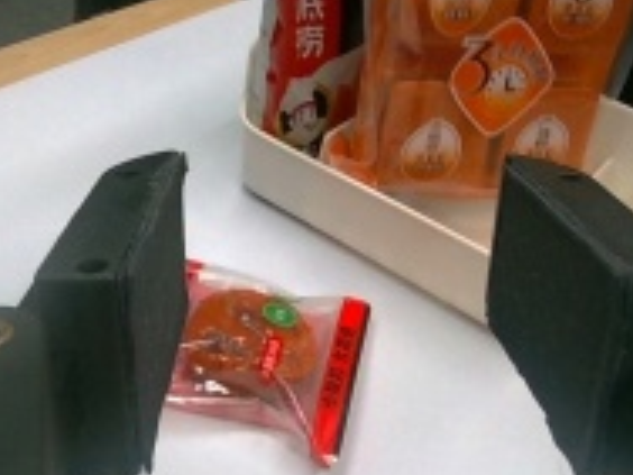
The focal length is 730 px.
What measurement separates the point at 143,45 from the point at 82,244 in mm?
534

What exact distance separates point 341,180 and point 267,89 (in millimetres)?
66

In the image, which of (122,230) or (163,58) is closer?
(122,230)

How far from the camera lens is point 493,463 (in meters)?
0.328

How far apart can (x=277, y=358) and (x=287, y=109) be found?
0.153 meters

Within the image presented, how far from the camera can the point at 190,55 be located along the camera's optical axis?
58.3cm

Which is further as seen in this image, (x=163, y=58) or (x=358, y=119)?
(x=163, y=58)

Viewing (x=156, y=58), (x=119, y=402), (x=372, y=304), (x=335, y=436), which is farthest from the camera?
(x=156, y=58)

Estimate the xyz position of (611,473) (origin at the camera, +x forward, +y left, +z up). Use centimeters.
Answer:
(8.9, -3.6, -2.9)

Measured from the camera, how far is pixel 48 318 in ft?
0.253

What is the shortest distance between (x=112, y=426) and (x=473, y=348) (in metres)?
0.321

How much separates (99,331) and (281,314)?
0.265 m

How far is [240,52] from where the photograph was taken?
606mm

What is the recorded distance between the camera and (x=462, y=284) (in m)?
0.383

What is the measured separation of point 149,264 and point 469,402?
0.292 meters

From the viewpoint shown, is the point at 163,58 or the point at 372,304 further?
the point at 163,58

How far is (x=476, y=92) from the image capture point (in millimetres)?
389

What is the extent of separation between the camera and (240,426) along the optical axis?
0.316 metres

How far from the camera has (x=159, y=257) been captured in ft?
0.300

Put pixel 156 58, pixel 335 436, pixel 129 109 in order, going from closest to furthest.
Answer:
pixel 335 436
pixel 129 109
pixel 156 58

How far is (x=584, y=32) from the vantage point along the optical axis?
38.3 cm

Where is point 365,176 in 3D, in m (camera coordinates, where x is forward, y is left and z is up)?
(0.405, -0.026, 0.033)

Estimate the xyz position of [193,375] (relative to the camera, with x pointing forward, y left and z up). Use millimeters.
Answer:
(313, 53, -59)
